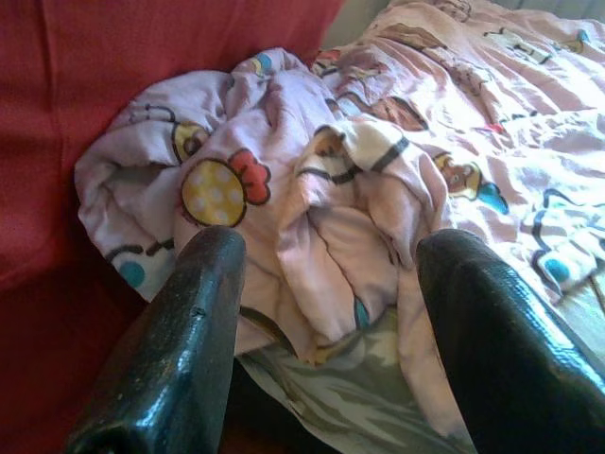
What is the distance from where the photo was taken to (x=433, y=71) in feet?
2.467

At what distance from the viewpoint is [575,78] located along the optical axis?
866mm

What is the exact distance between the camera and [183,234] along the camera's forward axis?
0.354 m

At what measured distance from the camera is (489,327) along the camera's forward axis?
6.7cm

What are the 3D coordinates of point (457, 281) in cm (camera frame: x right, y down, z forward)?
(3.3, 1.1, 8.0)

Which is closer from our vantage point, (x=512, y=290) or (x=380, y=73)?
(x=512, y=290)

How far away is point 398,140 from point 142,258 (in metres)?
0.266

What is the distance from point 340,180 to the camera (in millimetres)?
352

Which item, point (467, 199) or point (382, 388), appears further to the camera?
point (467, 199)

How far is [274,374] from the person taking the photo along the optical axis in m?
0.459

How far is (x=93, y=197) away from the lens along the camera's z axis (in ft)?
1.224

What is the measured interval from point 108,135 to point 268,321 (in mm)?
240

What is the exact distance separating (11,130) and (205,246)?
0.268m

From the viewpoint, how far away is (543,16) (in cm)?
113.6

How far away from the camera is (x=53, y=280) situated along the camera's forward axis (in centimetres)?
37.8

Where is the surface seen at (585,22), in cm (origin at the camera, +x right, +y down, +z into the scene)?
(84.0, -60.6, 110.1)

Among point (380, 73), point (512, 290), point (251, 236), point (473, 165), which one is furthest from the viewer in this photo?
point (380, 73)

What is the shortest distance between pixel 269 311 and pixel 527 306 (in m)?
0.295

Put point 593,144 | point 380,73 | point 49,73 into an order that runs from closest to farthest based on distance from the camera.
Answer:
point 49,73 < point 593,144 < point 380,73

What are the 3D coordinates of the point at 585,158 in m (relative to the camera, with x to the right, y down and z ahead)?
(0.437, -0.106, 0.572)

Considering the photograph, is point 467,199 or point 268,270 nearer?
point 268,270

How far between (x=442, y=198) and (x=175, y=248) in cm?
25.4

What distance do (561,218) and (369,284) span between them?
30.4 cm
